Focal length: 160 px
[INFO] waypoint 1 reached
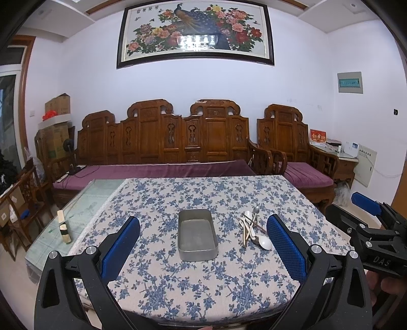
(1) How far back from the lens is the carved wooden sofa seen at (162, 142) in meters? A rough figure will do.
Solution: Approximately 1.6 m
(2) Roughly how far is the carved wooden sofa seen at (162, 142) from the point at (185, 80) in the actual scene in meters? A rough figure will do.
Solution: Approximately 0.7 m
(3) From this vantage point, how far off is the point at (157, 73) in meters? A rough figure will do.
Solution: Approximately 1.4 m
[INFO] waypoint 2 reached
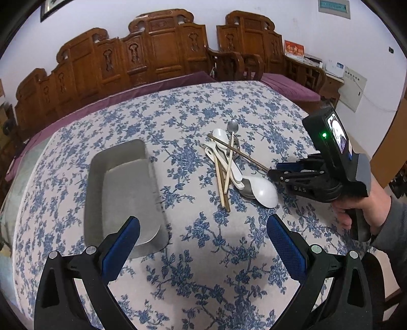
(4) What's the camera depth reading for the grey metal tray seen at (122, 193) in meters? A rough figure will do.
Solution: Approximately 0.3 m
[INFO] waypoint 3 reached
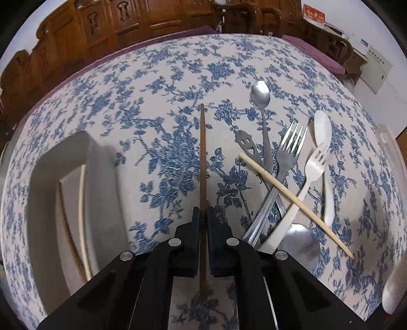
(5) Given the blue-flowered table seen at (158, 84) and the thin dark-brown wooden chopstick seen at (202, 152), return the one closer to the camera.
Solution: The thin dark-brown wooden chopstick
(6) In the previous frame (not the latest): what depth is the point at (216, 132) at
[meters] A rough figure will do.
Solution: Approximately 0.3 m
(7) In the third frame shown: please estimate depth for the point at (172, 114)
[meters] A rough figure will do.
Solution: Approximately 0.2 m
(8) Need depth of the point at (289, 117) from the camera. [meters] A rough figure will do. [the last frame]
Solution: Approximately 0.2 m
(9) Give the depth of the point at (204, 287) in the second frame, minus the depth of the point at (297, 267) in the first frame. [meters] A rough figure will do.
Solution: 0.1 m
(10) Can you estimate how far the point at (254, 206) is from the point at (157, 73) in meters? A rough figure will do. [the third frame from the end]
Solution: Approximately 1.6 m
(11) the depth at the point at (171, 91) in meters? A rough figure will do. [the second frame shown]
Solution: Approximately 0.6 m
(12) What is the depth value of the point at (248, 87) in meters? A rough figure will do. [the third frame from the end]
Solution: Approximately 1.5 m
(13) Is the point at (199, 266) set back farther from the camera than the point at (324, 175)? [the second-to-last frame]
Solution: Yes
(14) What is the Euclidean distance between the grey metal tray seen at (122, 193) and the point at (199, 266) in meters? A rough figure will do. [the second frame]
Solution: Approximately 0.2 m
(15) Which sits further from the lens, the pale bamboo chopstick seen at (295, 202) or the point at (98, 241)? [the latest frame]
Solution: The pale bamboo chopstick seen at (295, 202)
